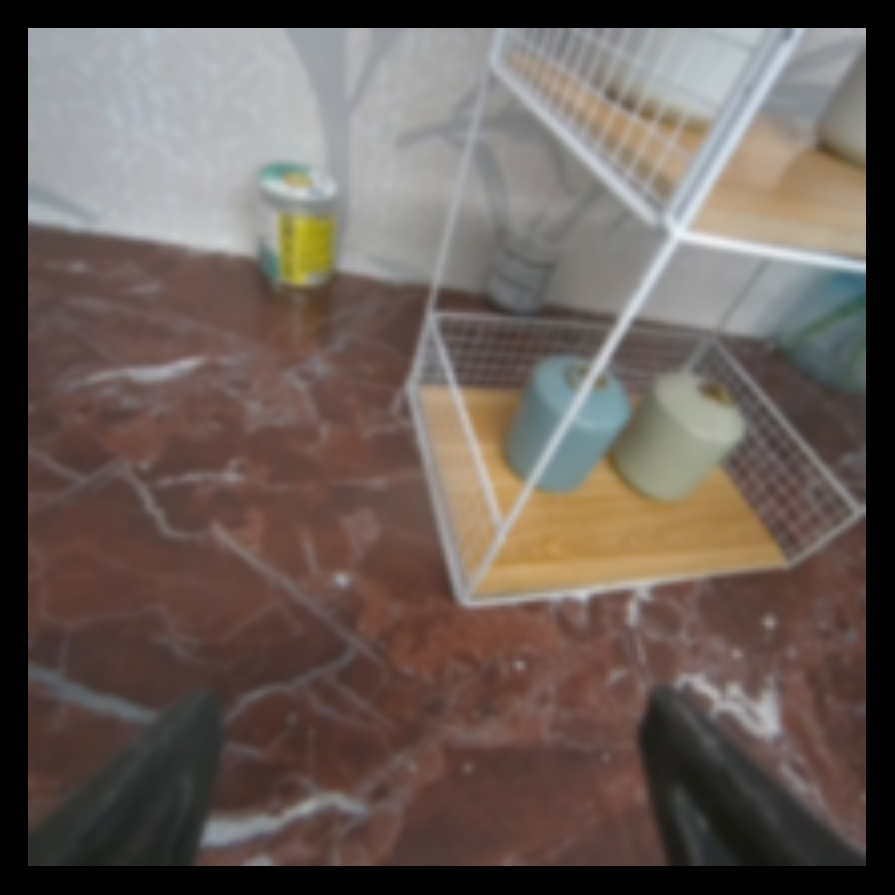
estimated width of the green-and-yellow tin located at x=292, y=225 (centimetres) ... 8
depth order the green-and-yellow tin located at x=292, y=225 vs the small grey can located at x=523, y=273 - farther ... small grey can
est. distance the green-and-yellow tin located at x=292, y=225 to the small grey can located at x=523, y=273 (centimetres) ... 25
